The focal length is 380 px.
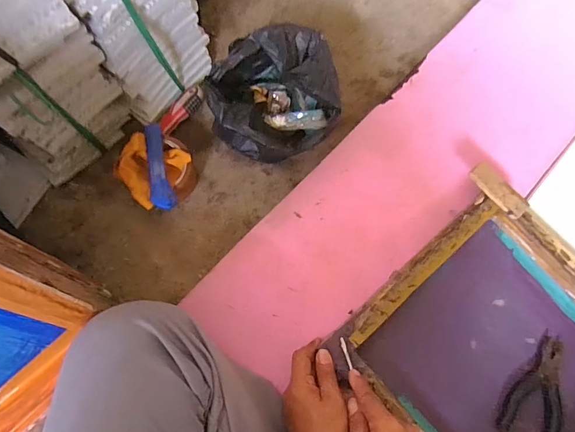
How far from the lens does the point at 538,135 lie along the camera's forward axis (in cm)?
61.5

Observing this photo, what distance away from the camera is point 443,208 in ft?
1.879

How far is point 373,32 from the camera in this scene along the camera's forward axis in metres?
0.666

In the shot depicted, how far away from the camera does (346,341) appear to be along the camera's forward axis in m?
0.486

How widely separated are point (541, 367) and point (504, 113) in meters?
0.390

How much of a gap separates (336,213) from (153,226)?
27.5cm

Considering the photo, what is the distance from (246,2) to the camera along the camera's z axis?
0.661 metres

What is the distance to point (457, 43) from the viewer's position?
0.647 meters

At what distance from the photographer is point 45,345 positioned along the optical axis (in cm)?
45.7

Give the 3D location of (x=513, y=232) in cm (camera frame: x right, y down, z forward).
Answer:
(33.4, 2.5, 56.5)

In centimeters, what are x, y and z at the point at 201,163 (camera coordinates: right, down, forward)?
(-13.6, -8.2, 59.4)

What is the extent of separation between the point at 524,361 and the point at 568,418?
0.282 feet

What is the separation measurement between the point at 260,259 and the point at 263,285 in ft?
0.121

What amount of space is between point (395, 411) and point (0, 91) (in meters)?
0.562

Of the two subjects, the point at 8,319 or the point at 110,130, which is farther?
the point at 110,130

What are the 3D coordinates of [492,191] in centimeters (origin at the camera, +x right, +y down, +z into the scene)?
(29.5, -3.5, 54.8)

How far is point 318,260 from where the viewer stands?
1.804 feet

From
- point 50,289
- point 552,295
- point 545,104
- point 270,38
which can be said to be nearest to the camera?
point 50,289

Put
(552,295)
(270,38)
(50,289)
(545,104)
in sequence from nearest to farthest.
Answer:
1. (50,289)
2. (270,38)
3. (552,295)
4. (545,104)

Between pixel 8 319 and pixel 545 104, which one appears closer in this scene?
pixel 8 319

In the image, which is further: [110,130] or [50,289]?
[110,130]

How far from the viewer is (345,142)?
0.597 m

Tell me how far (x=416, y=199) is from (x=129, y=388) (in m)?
0.448
